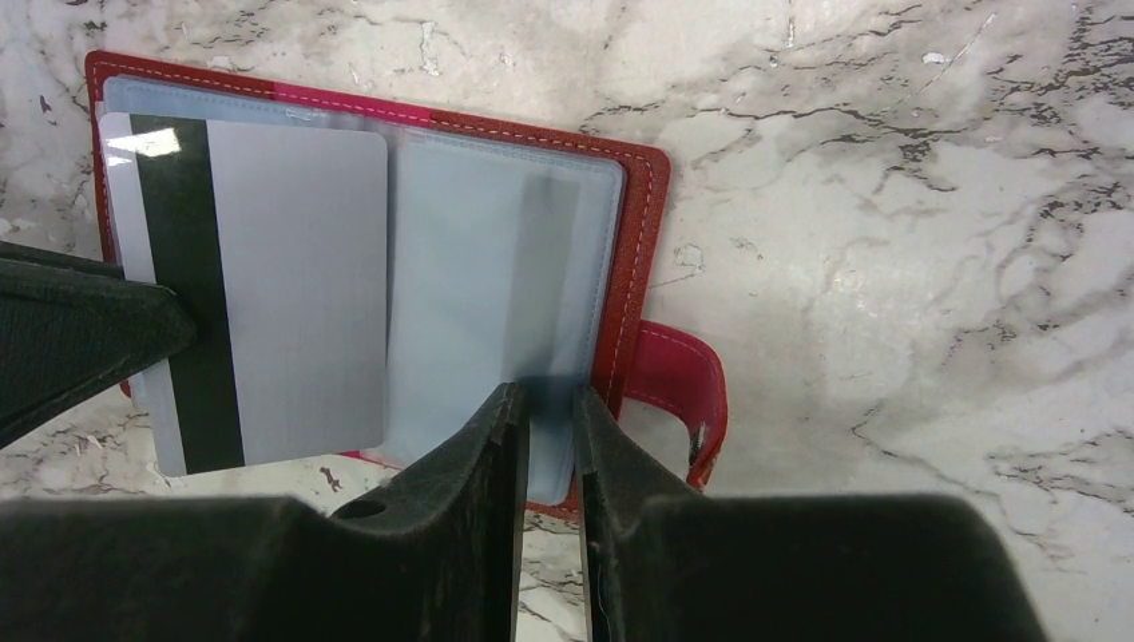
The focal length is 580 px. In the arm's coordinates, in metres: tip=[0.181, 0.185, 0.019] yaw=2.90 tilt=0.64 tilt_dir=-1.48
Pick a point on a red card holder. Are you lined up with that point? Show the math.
Red card holder: pixel (655, 368)
Spot straight below the gripper: (555, 390)
Offset right in the picture ≈ 0.026 m
Offset up in the picture ≈ 0.007 m
Picture right, in the arm's axes = (cos(yaw), sin(yaw)) = (cos(2.90), sin(2.90)) = (-0.971, 0.239)
Picture up, in the arm's axes = (-sin(yaw), cos(yaw)) = (-0.239, -0.971)
Move = offset right × picture right + offset up × picture up = 0.026 × (-0.971, 0.239) + 0.007 × (-0.239, -0.971) = (-0.027, -0.001) m
New position = tip + move = (0.181, 0.185) + (-0.027, -0.001) = (0.154, 0.184) m
Distance to move = √((-0.027)² + (-0.001)²) = 0.027 m
Lined up (within 0.02 m)? 0.027 ≥ 0.02, so no
